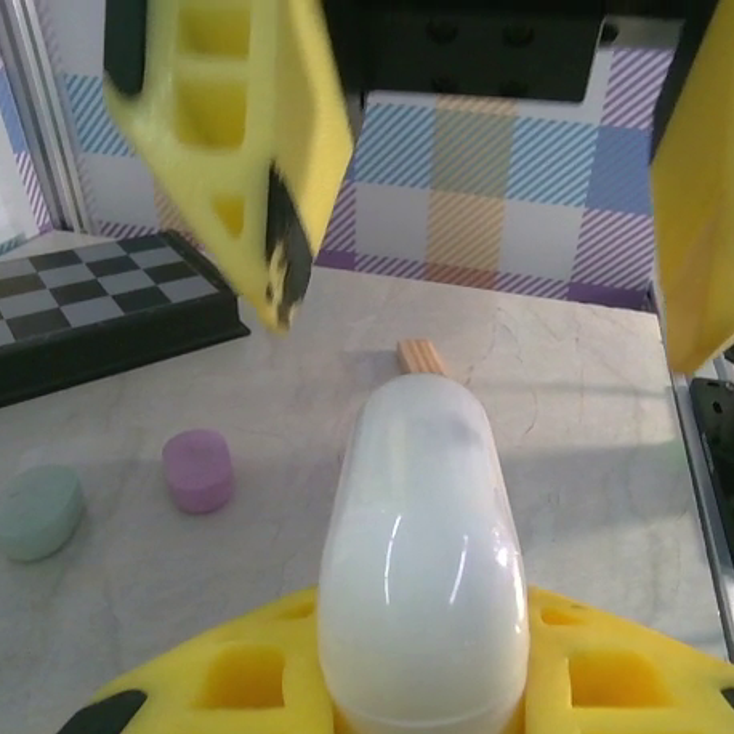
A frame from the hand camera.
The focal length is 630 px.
Query: Is the lilac puck at (x=197, y=470) narrow enough for the fingers, given they open to 2.4 cm? True or false?
Result: false
Query: Determine if the case at (x=423, y=561) sits right or left of the mint puck at (x=37, y=512) in the picture.
Result: right
Query: Thinking about the case at (x=423, y=561), would the mint puck at (x=37, y=512) need to go farther away from the camera or closer to the camera to end up in the same spot?
Result: closer
Query: in the frame, does the case at (x=423, y=561) sit left or right of the lilac puck at (x=197, y=470)?
Result: right
